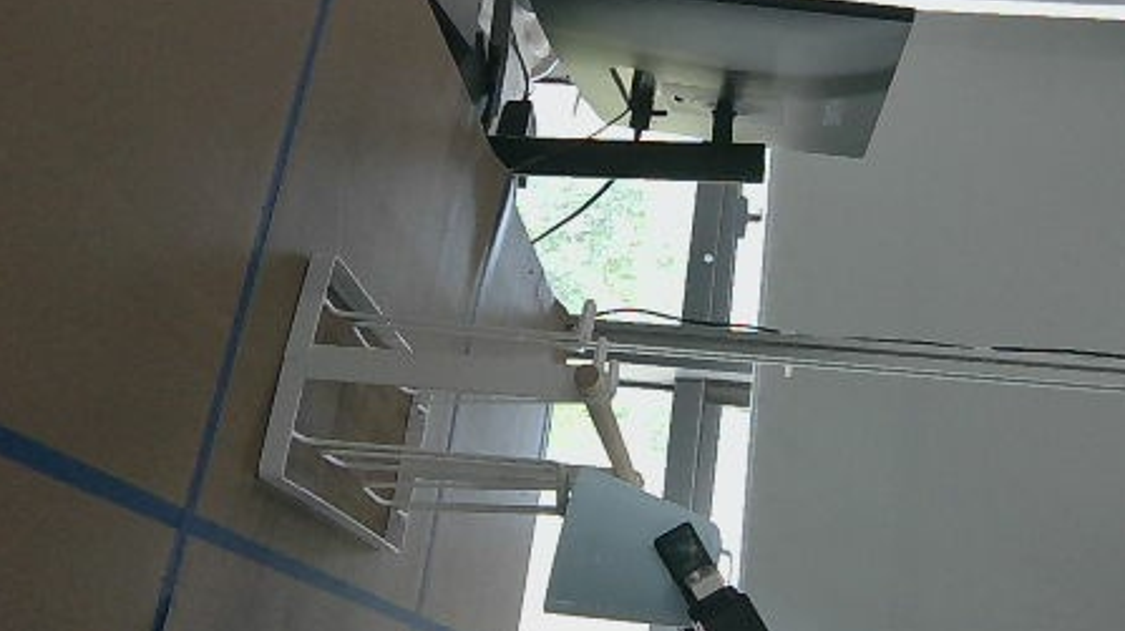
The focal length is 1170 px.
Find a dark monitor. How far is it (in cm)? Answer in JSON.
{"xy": [801, 66], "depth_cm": 104.7}
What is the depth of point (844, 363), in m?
1.355
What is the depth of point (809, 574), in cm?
248.2
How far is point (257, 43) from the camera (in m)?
0.581
